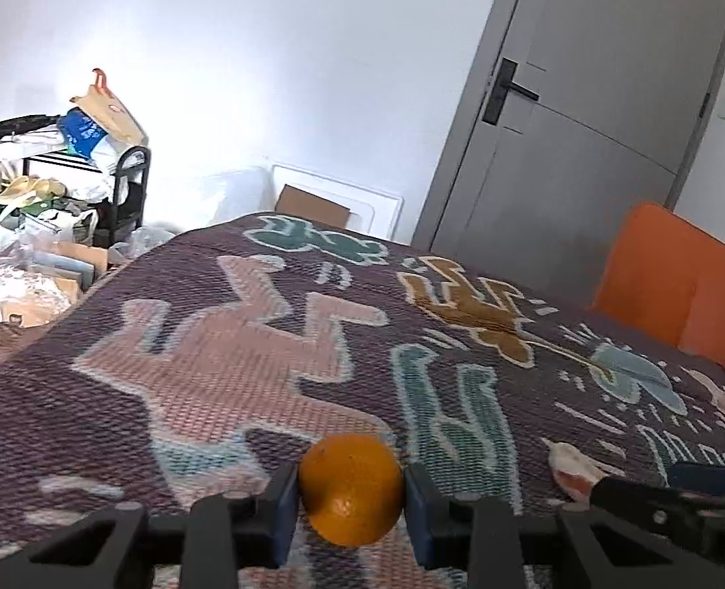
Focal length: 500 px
Operator: Assess if the small orange located at (350,488) is at a larger distance from the camera than the patterned cloth located at (241,378). Return a boolean.
Robot: False
Operator: Depth of the point at (181,416) from the viewer?
Robot: Approx. 0.20m
Operator: I'd like the distance from the camera to the point at (600,192).
Robot: Approx. 1.59m
Operator: distance from the point at (441,174) to the patterned cloth located at (241,378)?
Robot: Approx. 1.49m
